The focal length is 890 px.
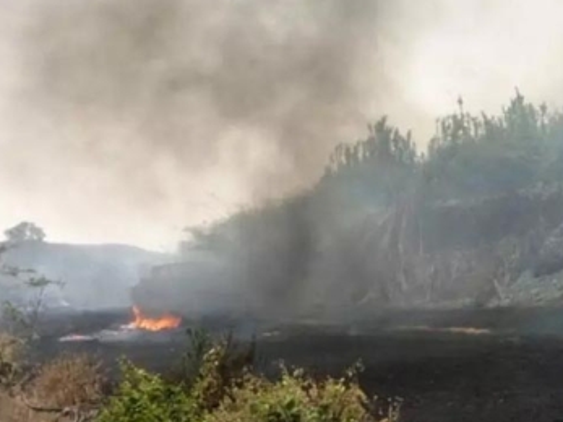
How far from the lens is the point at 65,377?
18.8 m

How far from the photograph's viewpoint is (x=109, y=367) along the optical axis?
3822 cm

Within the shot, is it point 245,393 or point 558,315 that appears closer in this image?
point 245,393

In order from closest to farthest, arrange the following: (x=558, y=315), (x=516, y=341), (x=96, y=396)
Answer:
(x=96, y=396) → (x=516, y=341) → (x=558, y=315)

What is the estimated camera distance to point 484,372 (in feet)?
103

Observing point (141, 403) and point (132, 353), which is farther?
point (132, 353)

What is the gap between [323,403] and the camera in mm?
11072

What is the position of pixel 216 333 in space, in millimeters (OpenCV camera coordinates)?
(-4316, 8138, 59365)

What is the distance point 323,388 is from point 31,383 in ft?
39.2

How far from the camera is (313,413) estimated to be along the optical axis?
10.8 metres

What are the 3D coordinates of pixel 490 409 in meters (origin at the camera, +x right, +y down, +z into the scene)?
(5.25, 4.98, 22.46)

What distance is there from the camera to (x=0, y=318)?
44922 mm

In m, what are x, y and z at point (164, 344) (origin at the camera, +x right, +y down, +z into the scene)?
(-7.29, 8.34, 55.70)

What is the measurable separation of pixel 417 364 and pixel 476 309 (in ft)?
145

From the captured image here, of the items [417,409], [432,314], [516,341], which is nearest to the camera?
[417,409]

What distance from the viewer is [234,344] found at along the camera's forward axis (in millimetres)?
18844

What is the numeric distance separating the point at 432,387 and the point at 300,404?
1799 cm

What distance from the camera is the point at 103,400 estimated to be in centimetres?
1729

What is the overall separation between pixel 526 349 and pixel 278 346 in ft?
49.1

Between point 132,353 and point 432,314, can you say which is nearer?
point 132,353

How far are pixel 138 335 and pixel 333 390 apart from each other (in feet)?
200

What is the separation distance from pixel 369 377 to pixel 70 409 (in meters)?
17.1

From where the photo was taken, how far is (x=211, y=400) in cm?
1436
